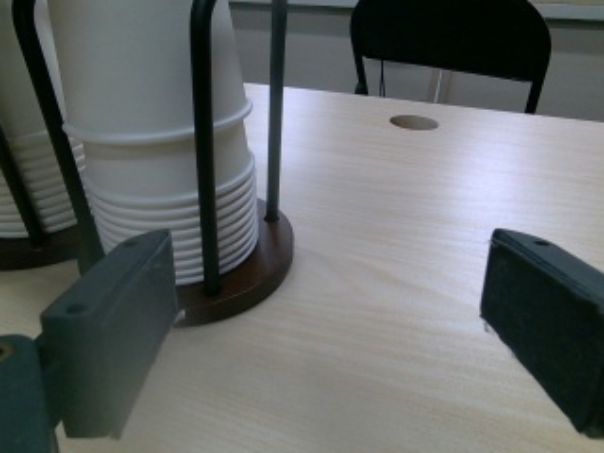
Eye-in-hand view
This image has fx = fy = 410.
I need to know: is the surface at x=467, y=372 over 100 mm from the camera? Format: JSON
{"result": true}

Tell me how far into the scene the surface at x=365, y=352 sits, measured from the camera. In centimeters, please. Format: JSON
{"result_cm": 16.9}

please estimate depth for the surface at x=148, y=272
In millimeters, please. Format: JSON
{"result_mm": 80}

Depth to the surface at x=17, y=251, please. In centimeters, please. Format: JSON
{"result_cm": 20.3}

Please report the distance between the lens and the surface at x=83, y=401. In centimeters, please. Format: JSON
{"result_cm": 6.5}

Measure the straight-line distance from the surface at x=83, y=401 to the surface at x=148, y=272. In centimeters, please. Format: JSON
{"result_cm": 2.5}

